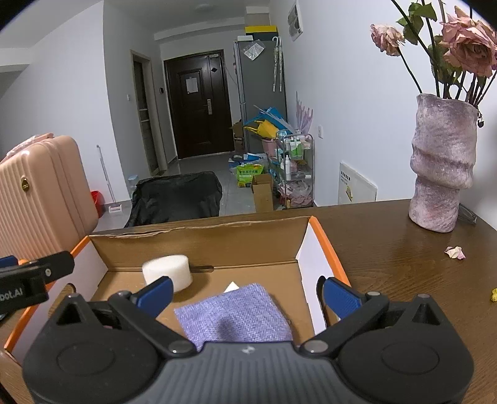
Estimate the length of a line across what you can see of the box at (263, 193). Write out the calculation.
Physical size ≈ 16.7 cm
Opposite edges: (253, 193), (272, 193)
Size in the image = 272 - 253 = 19 px
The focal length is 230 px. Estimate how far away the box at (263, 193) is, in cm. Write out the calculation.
Distance from the camera = focal length · physical size / size in the image = 230 · 16.7 / 19 = 202.2 cm
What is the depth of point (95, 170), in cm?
229.3
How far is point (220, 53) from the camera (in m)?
3.506
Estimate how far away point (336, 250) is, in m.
0.324
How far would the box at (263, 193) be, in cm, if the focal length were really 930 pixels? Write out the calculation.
Distance from the camera = focal length · physical size / size in the image = 930 · 16.7 / 19 = 817.4 cm
